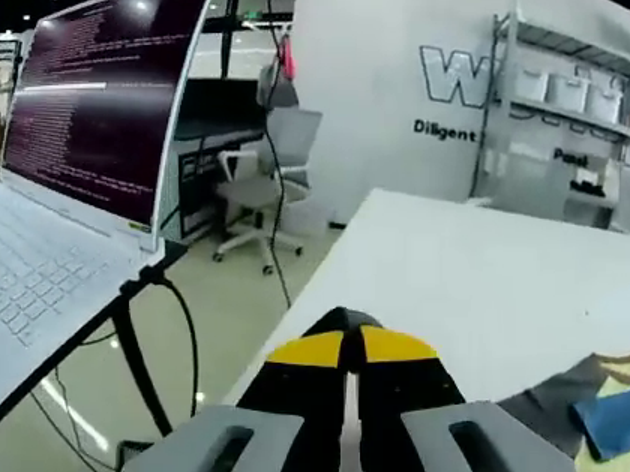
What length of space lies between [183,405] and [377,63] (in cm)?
261.3

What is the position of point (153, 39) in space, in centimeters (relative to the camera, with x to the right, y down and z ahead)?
(-14.3, -15.9, 20.8)

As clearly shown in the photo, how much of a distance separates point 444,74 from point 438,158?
71.3 centimetres

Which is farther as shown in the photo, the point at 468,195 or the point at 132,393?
the point at 468,195

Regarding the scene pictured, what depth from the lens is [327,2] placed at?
215.1 centimetres

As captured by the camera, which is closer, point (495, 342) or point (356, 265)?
point (495, 342)

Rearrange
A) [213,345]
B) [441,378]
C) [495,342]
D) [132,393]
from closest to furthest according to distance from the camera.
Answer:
[441,378]
[495,342]
[132,393]
[213,345]

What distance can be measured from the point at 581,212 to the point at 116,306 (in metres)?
3.068

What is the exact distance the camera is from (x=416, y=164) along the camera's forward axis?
8.222 feet

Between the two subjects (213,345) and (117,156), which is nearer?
(117,156)

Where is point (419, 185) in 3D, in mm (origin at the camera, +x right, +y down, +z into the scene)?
(876, -418, 2556)

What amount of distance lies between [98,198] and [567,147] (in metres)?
3.082

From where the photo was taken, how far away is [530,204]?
166.3cm

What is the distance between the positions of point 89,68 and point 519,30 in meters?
2.537

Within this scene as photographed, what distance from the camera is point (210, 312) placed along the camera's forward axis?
5.110ft

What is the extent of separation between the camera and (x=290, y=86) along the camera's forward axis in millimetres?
2238

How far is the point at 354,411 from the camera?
267 mm

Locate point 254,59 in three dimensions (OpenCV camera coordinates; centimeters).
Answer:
(-70.9, -191.2, 307.3)

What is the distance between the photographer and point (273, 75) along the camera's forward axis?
2.195m

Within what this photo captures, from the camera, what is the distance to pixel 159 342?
127.8cm

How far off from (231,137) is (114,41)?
6.588ft

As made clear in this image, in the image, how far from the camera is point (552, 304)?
1.393 ft

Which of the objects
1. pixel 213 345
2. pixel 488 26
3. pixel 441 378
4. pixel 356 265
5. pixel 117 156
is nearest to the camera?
pixel 441 378
